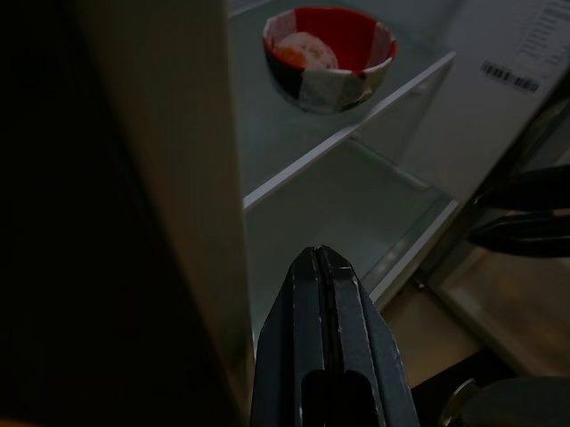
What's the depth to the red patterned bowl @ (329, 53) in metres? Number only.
0.363
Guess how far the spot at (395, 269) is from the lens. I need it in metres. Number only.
0.533
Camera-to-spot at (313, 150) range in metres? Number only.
0.345
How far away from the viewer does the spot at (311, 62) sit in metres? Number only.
0.345
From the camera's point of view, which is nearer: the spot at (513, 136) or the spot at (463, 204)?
spot at (513, 136)
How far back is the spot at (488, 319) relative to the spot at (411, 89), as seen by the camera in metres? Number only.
0.300
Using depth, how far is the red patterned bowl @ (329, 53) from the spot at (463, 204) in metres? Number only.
0.384
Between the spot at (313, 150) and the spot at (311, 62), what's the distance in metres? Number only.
0.085
